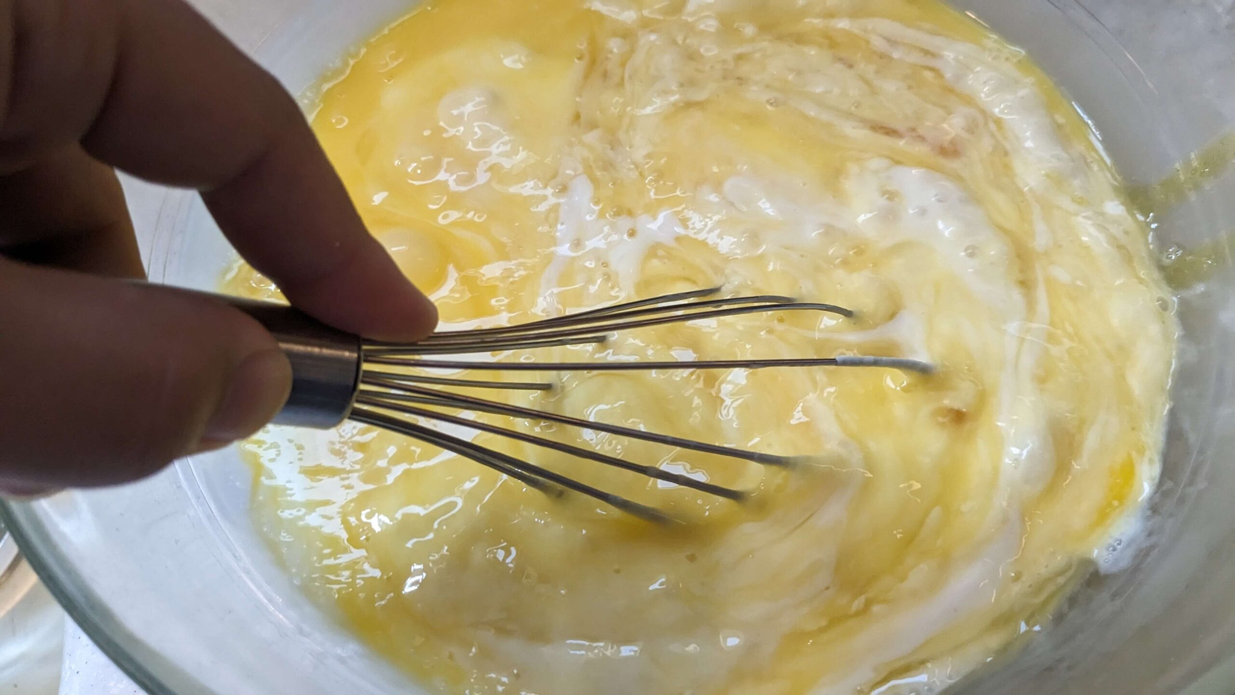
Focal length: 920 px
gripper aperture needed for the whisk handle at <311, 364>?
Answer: Somewhere near 2.1 centimeters.
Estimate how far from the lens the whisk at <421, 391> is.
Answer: The depth is 15.5 centimeters.
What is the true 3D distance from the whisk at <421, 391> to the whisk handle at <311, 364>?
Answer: 2.4 centimeters or so.
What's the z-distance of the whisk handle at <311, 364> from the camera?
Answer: 13.5 centimeters from the camera.
